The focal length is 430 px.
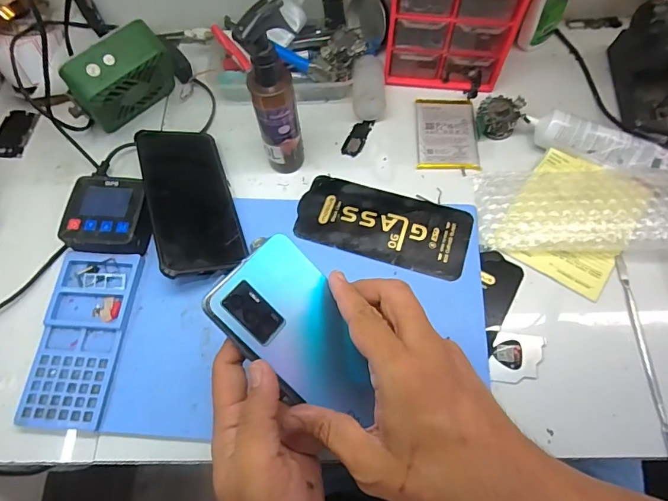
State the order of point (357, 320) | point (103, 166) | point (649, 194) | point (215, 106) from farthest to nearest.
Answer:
1. point (215, 106)
2. point (103, 166)
3. point (649, 194)
4. point (357, 320)

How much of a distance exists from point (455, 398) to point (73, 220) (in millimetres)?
357

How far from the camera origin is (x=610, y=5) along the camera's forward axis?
513mm

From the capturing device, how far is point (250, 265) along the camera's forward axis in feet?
0.91

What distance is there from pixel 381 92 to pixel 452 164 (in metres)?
0.11

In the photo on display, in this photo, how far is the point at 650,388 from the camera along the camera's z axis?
341mm

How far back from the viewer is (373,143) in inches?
18.16

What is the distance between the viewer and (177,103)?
1.623 ft

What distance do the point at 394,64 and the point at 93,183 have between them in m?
0.34

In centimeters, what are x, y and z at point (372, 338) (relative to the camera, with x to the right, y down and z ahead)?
(2.2, 5.1, 24.6)

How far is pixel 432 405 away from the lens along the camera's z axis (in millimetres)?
219

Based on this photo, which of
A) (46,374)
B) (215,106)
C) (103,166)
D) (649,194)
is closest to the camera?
(46,374)

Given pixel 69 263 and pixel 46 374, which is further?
pixel 69 263

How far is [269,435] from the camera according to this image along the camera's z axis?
0.787 feet

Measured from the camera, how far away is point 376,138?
0.46 m

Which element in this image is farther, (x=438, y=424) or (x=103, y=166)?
(x=103, y=166)

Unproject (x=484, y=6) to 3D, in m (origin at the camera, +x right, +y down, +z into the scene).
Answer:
(0.149, -0.241, 0.420)

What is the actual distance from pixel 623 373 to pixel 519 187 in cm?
18.5

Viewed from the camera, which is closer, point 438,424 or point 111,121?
point 438,424

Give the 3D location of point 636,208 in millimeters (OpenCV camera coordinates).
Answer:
(272, -38, 383)

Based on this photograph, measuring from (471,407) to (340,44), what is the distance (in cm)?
40.1

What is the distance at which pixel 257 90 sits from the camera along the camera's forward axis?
14.15 inches

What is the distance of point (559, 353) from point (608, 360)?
0.04 meters
